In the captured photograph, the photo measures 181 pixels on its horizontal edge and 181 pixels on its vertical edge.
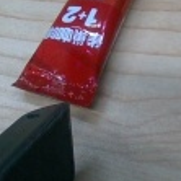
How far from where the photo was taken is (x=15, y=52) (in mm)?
134

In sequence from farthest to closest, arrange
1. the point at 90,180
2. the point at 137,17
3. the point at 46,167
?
the point at 137,17 → the point at 90,180 → the point at 46,167

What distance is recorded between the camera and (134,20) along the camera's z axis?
131 mm

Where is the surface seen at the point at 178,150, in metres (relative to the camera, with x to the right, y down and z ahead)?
(0.026, 0.018, 0.102)

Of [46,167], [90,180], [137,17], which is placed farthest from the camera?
[137,17]

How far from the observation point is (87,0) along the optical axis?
4.92 inches

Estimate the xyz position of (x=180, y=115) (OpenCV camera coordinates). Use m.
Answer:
(0.028, 0.008, 0.108)

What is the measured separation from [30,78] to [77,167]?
0.032m

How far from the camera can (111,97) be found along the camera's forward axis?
0.116 metres

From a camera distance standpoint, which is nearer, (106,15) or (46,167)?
(46,167)

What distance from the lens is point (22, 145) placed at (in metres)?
0.072

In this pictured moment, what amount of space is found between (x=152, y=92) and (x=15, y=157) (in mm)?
57

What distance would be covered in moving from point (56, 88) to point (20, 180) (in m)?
0.049

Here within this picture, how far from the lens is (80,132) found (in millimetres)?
112

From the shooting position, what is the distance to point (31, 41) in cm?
13.5

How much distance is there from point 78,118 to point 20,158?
4.6 cm

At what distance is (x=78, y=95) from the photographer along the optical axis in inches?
4.42

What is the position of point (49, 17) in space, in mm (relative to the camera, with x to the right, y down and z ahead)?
(-14, -27, 139)

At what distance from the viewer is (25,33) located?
0.137 meters

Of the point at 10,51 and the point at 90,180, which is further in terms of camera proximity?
the point at 10,51

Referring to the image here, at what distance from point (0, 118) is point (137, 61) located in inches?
1.86

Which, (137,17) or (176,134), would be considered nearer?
(176,134)
